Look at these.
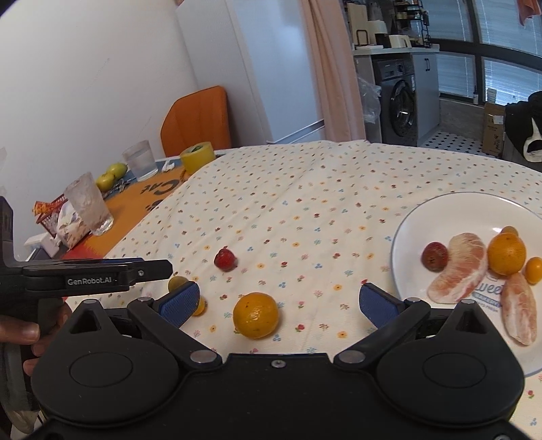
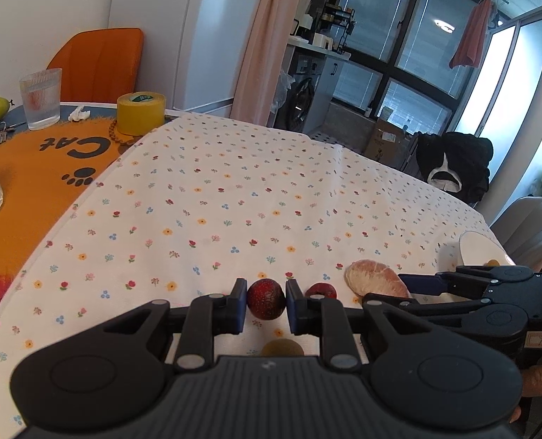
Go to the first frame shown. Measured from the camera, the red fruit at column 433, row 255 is 0.20 m away.
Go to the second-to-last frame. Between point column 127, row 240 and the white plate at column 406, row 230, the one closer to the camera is the white plate at column 406, row 230.
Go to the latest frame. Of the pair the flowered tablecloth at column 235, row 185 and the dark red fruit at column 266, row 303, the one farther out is the flowered tablecloth.
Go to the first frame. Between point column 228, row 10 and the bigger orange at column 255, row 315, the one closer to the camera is the bigger orange at column 255, row 315.
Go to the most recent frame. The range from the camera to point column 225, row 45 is 0.82 m.
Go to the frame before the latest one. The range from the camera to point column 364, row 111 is 1.32 m.
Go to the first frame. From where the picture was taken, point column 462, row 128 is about 1.94 m away.
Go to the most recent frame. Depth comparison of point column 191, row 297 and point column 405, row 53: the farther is point column 405, row 53.
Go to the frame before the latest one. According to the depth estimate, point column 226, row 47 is 0.86 m from the camera.
